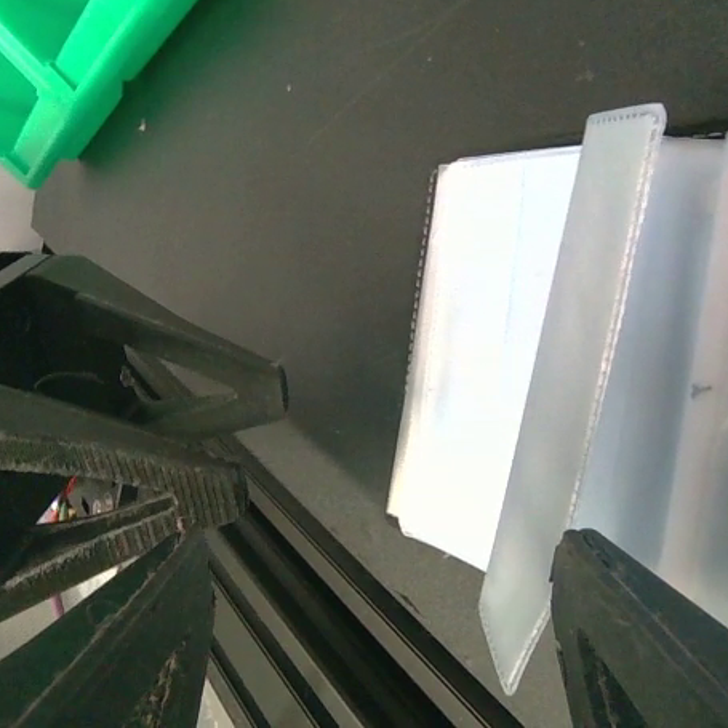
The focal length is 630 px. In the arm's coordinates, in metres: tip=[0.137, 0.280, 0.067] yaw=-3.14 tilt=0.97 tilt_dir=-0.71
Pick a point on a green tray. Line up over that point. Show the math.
Green tray: pixel (53, 32)
Going straight down, the gripper lands at: (591, 521)
Offset right in the picture: about -0.277 m
Offset up in the picture: about 0.231 m
Picture right, in the arm's axes = (cos(yaw), sin(yaw)) = (cos(-3.14), sin(-3.14)) = (-1.000, -0.002)
Picture up, in the arm's axes = (-sin(yaw), cos(yaw)) = (0.002, -1.000)
Move = offset right * picture right + offset up * picture up = -0.277 * (-1.000, -0.002) + 0.231 * (0.002, -1.000) = (0.277, -0.230) m
Target = tip + move = (0.137, 0.280) + (0.277, -0.230) = (0.414, 0.050) m
Distance to move = sqrt(0.277^2 + (-0.230)^2) = 0.360 m
Lined up already (within 0.02 m)? 0.360 >= 0.02, so no
